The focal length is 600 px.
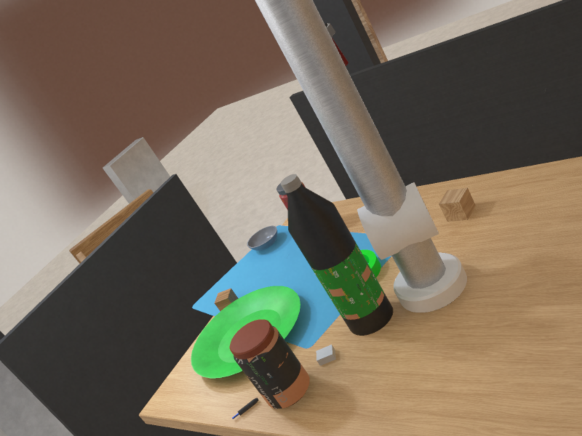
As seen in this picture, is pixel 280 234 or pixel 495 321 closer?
pixel 495 321

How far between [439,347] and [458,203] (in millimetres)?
343

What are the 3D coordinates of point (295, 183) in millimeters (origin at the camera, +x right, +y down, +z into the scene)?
(6, -55, 952)

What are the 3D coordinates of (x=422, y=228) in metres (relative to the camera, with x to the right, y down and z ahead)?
(0.209, 0.017, 0.956)

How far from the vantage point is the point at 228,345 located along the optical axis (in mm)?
1242

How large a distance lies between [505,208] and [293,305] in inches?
18.01

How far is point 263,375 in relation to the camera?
0.96 meters

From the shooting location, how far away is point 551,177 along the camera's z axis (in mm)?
1164

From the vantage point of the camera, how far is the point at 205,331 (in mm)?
1302

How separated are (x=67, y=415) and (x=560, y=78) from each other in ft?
4.59

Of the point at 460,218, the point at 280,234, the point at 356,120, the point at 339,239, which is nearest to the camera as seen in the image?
the point at 356,120

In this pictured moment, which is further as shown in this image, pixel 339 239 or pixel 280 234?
pixel 280 234

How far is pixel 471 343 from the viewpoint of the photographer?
2.992ft

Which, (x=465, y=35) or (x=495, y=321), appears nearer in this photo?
(x=495, y=321)

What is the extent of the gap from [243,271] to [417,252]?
60.8 centimetres

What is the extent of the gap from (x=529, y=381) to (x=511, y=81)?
814mm

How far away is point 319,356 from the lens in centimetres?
104.7

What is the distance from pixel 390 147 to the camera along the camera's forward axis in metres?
1.66

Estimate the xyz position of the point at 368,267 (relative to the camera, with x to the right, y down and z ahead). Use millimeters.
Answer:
(133, 84, 1029)

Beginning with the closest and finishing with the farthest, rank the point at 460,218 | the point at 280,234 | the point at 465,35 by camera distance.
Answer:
the point at 460,218 < the point at 465,35 < the point at 280,234

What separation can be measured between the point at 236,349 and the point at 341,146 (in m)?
0.36

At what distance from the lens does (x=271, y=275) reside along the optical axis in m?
1.41

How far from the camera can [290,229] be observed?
982mm
